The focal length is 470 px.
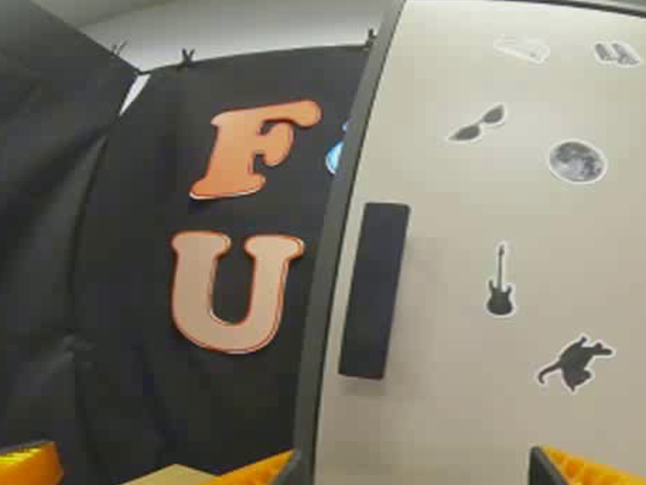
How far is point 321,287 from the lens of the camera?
29.5 cm

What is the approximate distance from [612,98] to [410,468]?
1.089 feet

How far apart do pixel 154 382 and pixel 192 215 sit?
0.316m

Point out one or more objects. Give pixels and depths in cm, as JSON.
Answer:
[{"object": "shut cabinet door", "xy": [556, 328], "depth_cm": 24.1}]

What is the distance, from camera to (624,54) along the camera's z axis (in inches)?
11.03

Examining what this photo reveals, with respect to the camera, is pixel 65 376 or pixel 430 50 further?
pixel 65 376

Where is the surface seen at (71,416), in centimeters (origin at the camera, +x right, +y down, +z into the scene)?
(-50.7, 35.2, 71.6)

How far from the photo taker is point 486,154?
28.8 centimetres

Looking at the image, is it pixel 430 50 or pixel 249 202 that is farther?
pixel 249 202

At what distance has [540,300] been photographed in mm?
249

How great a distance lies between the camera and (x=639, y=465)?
197mm

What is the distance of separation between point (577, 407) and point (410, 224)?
0.560 feet

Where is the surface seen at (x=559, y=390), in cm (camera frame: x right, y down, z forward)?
(13.9, 10.1, 23.0)

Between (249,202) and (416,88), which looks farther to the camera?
(249,202)

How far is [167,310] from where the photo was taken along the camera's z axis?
70.1 centimetres

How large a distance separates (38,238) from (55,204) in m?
0.082

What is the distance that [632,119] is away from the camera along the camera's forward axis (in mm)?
262

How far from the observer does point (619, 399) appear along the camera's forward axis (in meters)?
0.215
